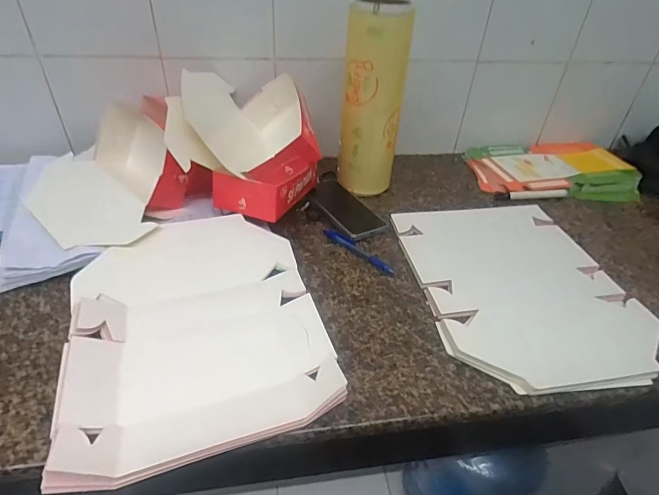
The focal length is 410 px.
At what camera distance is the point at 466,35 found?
81.2 cm

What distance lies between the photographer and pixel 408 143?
978mm

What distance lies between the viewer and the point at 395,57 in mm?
627

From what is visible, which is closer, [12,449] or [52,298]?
[12,449]

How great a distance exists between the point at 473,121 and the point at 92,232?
775 millimetres

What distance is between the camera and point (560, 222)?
73.8 cm

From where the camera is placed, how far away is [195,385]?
1.485ft

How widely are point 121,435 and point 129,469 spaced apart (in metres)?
0.036

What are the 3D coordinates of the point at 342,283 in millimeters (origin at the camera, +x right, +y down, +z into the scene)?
(18, 51, 593)

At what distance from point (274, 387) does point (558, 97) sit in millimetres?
861

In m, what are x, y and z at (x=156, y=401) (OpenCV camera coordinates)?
(-0.179, 0.160, 0.431)

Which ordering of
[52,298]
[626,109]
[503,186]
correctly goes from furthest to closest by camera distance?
[626,109] → [503,186] → [52,298]

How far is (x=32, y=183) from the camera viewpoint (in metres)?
0.671

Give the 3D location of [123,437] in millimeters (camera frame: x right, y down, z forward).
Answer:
(-194, 178, 390)

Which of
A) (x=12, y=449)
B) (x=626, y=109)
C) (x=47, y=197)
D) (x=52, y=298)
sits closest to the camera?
(x=12, y=449)

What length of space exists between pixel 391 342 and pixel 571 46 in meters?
0.722

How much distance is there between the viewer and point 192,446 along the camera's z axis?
39.2 cm

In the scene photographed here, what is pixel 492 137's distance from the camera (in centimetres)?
94.1

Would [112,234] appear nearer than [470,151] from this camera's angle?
Yes

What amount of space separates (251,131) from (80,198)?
0.309 m

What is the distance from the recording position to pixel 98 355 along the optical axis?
1.492 ft

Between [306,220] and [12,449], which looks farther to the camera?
[306,220]

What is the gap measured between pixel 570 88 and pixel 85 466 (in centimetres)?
103.6
